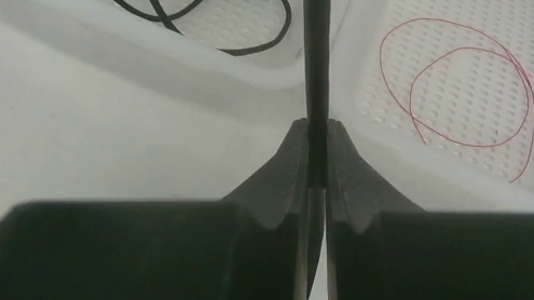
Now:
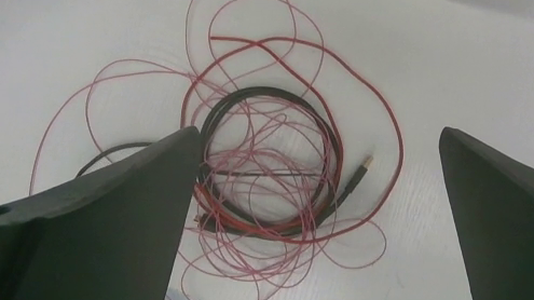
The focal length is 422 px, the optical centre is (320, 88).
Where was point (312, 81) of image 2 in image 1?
out of view
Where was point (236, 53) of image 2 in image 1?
out of view
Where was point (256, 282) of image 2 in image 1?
out of view
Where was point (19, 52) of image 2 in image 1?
out of view
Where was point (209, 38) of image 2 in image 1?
hidden
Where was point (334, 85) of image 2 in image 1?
out of view
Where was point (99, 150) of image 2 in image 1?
out of view
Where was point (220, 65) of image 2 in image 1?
out of view
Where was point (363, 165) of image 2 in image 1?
out of view
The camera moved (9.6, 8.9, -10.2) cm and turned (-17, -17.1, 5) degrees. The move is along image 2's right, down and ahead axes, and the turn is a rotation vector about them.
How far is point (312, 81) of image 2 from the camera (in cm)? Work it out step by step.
In image 1: out of view, so can't triangulate
Depth ≈ 41.9 cm
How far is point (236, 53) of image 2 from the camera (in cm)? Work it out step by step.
In image 1: out of view, so can't triangulate
Depth ≈ 42.9 cm
